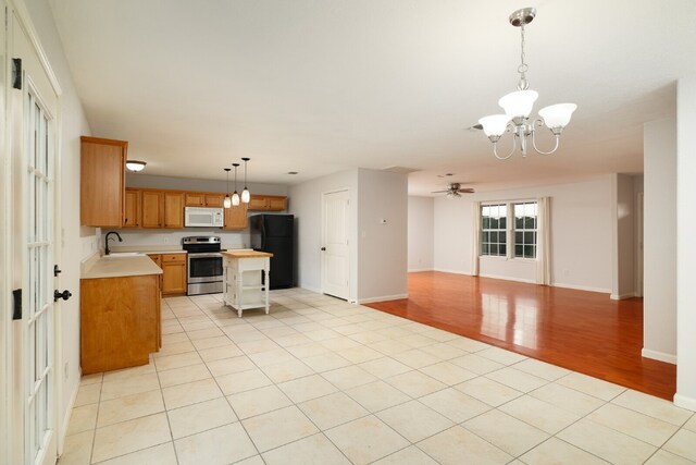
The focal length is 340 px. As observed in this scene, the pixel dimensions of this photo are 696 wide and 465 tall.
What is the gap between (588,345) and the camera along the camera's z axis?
392cm

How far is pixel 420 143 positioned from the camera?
14.3 feet

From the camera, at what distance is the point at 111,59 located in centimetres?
233

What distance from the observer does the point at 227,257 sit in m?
5.56

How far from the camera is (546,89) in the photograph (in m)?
2.74

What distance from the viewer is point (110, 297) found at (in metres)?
3.11

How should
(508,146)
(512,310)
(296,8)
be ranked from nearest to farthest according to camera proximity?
(296,8) → (508,146) → (512,310)

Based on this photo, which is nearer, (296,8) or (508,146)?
(296,8)

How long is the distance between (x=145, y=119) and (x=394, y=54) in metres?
2.72

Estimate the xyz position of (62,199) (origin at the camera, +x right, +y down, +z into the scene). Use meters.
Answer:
(-1.81, -0.21, 2.18)

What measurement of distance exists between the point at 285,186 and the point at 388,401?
664 cm

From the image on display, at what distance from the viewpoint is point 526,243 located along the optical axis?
28.6 feet

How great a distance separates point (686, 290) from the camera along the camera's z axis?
2518mm

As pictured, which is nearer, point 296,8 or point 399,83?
point 296,8

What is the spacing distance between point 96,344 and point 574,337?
518 cm

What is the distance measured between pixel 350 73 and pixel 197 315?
14.1ft

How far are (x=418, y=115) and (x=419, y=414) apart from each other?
2.59m

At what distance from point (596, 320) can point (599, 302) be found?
1611 millimetres

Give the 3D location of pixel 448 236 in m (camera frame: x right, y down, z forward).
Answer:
(3.15, 0.14, 10.77)

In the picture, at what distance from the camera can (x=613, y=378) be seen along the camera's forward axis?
9.98 feet

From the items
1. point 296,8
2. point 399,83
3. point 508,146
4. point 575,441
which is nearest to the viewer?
point 296,8

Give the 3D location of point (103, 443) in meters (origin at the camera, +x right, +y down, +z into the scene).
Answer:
(-1.47, 1.27, 2.08)

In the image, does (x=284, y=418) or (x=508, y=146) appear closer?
(x=284, y=418)
